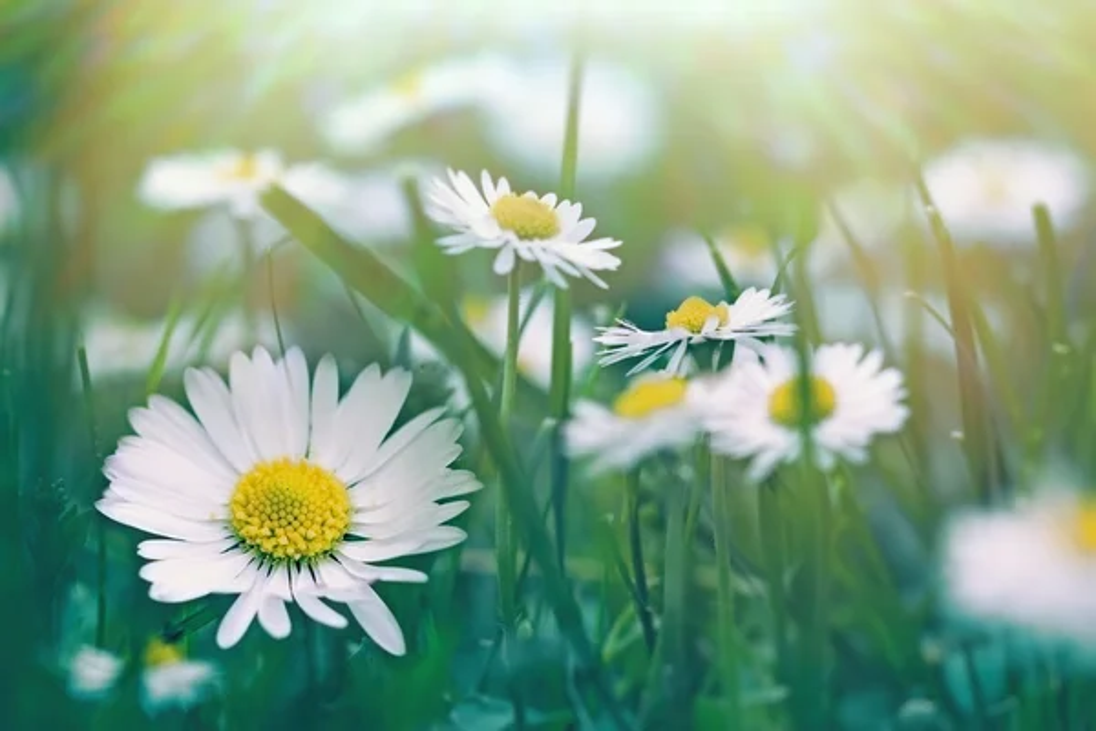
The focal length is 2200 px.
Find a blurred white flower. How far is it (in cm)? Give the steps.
Location: (779, 406)
Edges: (706, 421), (905, 391)
Span in pixels = √((905 - 706)² + (421 - 391)²) = 201 px
Physical span ≈ 2.1 cm
Distance = focal length · physical span / span in pixels = 2200 · 2.1 / 201 = 23.0 cm
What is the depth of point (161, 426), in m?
0.249
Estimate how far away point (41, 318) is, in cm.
30.2
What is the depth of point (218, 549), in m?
0.239
